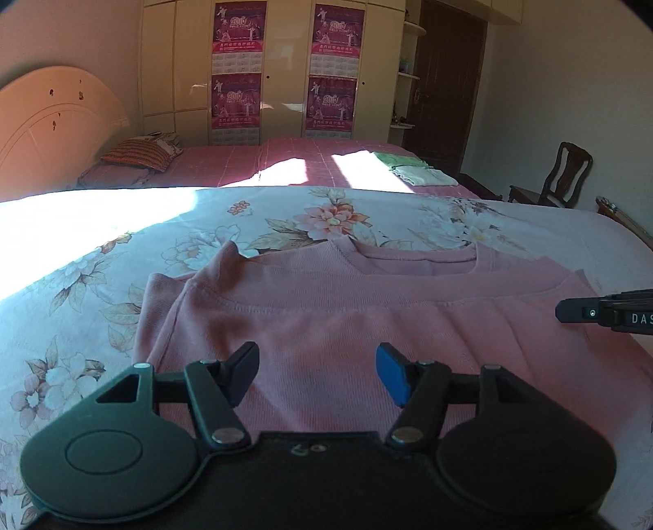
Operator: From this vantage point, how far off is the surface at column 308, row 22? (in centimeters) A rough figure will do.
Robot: 170 cm
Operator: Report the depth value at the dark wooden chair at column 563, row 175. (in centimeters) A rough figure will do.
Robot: 183 cm
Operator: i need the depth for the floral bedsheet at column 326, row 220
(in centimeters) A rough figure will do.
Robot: 38 cm
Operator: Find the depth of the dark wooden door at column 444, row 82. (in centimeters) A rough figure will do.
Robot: 253 cm
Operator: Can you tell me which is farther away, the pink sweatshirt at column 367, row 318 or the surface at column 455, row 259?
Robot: the surface at column 455, row 259
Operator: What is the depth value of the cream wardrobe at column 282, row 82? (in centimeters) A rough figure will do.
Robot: 200 cm
